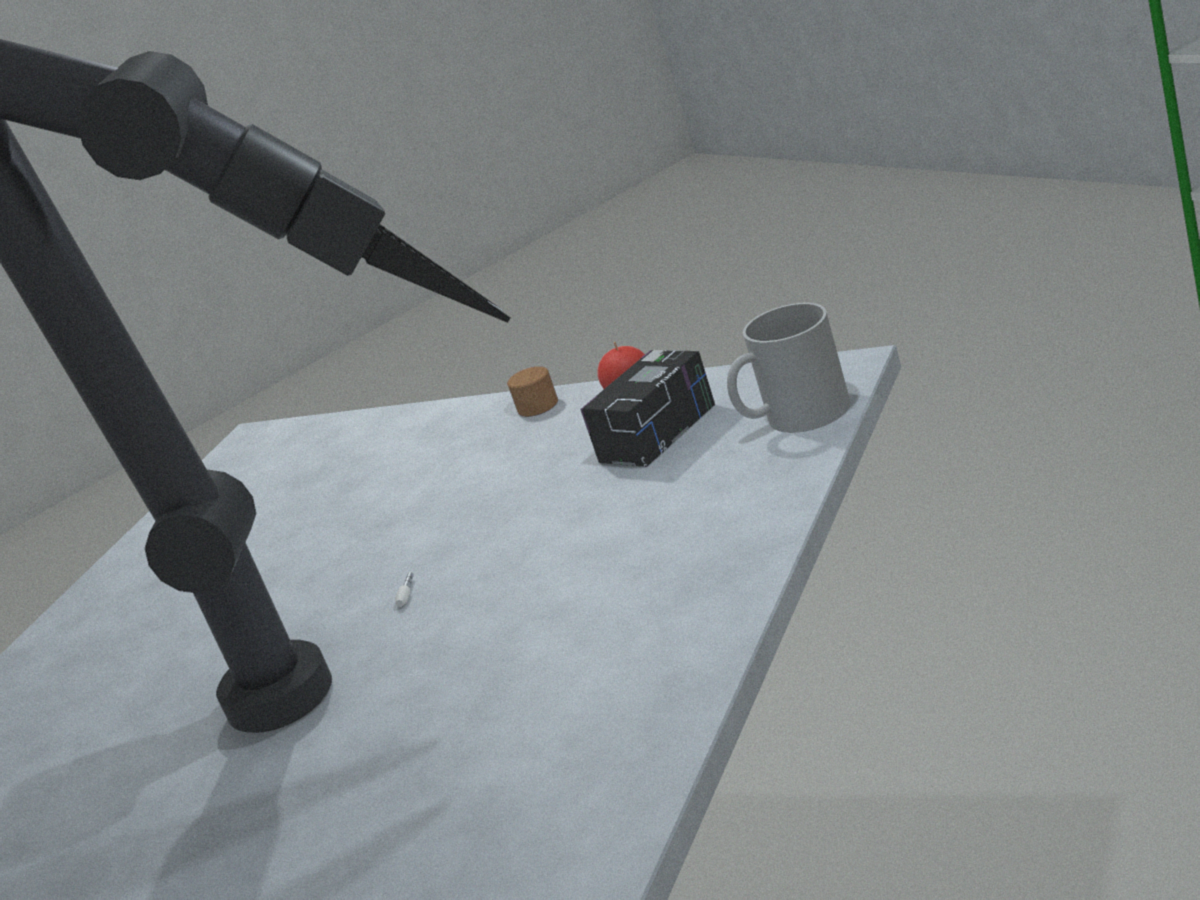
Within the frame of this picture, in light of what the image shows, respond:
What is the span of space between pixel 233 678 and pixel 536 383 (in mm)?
549

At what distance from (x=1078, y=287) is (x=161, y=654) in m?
2.736

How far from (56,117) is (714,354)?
299.6 centimetres

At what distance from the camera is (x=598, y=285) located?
488.6 centimetres

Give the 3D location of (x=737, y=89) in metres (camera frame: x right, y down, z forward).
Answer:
(0.434, -1.138, 5.394)

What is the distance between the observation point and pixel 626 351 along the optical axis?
6.248 feet

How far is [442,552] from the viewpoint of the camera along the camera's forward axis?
1731mm

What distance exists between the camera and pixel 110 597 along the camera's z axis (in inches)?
73.95

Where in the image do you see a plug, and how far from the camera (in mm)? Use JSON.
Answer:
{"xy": [404, 591], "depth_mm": 1659}

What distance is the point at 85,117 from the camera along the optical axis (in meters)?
1.266

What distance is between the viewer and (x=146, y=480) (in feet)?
4.708

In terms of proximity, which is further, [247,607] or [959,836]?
[959,836]

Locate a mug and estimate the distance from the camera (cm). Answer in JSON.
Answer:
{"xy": [792, 369], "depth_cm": 169.3}

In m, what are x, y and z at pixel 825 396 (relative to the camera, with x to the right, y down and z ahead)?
(0.226, -0.054, 1.711)

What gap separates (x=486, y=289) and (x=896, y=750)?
9.179 feet

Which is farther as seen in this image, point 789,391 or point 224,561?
point 789,391

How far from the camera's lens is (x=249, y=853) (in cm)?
136.8

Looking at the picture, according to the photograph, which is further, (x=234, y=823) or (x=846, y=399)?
(x=846, y=399)

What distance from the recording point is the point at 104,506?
4540 mm
